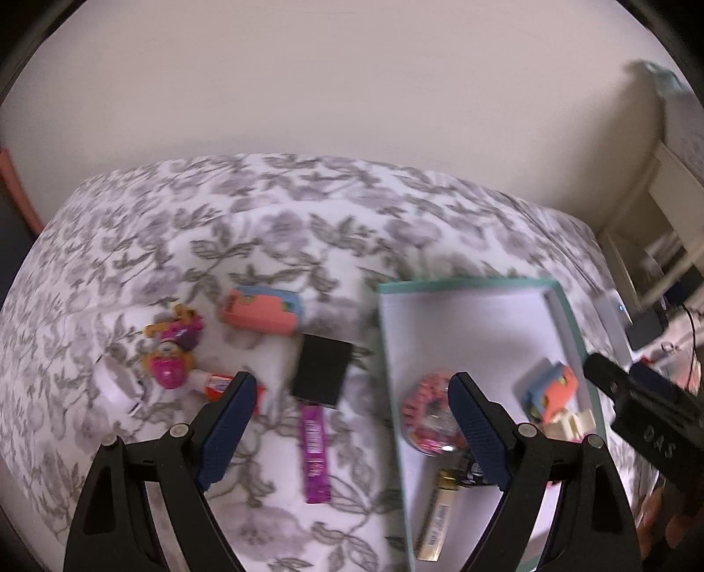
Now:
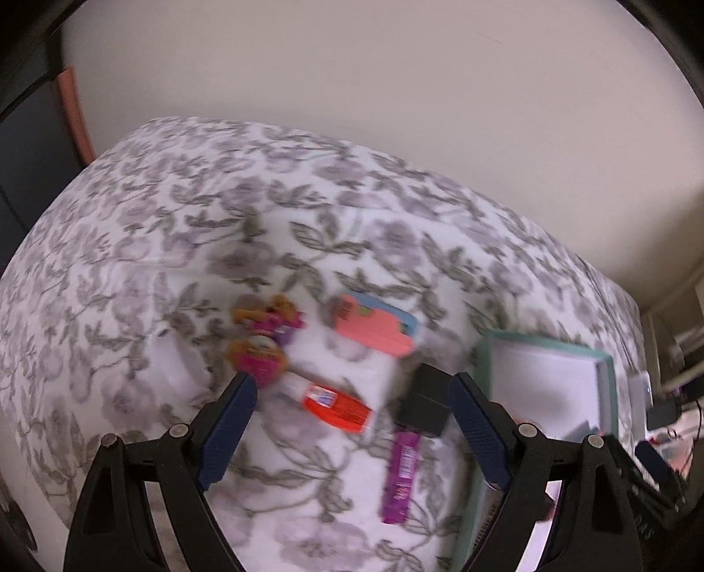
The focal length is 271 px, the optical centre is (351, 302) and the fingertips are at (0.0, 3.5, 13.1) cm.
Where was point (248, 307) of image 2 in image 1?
[157, 322]
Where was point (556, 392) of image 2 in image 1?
[494, 335]
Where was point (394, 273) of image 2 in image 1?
[283, 260]
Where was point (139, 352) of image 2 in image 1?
[93, 384]
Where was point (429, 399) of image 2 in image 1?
[320, 370]
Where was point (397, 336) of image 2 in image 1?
[282, 315]
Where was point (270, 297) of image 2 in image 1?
[174, 309]
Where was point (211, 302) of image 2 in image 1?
[136, 327]
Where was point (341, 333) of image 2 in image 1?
[233, 325]
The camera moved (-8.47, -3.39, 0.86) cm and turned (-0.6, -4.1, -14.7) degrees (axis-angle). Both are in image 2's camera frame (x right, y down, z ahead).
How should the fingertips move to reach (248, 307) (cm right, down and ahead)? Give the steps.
Same point in image 1: (157, 322)
Lens distortion: too large to triangulate
Depth by eye ≈ 23.9 cm
Right of the camera ≈ -9.5 cm
Down from the camera ≈ 0.5 cm
From the fingertips = (right, down, depth) − fingertips = (-9.5, 0.5, 23.9) − (0.0, 3.5, 13.1) = (-9.5, -3.0, 10.8) cm
Would closing now pinch that exact spot? no
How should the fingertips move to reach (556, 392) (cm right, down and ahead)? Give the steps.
Same point in image 1: (494, 335)
Lens distortion: too large to triangulate
Depth by eye ≈ 23.0 cm
Right of the camera ≈ 23.4 cm
Down from the camera ≈ 10.3 cm
From the fingertips = (right, down, depth) − fingertips = (23.4, 10.3, 23.0) − (0.0, 3.5, 13.1) = (23.4, 6.8, 9.9) cm
Would closing now pinch that exact spot? no
